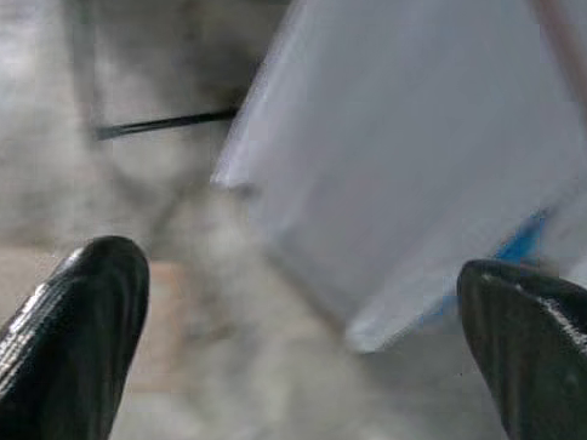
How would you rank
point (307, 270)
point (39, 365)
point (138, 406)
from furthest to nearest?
point (307, 270)
point (138, 406)
point (39, 365)

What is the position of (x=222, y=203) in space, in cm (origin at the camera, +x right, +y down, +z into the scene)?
(-13.7, -3.2, 96.1)

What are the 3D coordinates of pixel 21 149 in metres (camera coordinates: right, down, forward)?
(-0.489, -0.127, 0.874)

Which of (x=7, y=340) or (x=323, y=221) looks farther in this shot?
(x=323, y=221)

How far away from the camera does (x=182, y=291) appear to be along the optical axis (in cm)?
83.3

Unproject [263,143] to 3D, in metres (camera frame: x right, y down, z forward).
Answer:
(-0.048, -0.123, 0.806)

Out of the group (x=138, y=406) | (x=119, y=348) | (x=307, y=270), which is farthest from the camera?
(x=307, y=270)

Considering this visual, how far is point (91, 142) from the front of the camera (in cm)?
93.0

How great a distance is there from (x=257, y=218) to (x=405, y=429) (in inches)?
17.87

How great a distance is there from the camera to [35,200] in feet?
2.737

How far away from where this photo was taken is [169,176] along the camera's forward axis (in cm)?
95.1

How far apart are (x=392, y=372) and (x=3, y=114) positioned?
857 millimetres

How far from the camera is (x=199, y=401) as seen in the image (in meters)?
0.761

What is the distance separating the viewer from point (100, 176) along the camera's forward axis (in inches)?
35.31

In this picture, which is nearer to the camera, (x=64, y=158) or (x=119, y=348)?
(x=119, y=348)

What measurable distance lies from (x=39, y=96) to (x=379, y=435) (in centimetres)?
88.7

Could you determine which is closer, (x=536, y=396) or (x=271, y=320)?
(x=536, y=396)

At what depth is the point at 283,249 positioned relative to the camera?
906 millimetres

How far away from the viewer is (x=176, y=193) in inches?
36.81

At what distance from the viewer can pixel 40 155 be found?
881mm

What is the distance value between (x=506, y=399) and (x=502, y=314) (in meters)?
0.015

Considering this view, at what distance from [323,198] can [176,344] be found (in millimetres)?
333

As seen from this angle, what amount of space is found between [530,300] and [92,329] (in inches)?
2.60
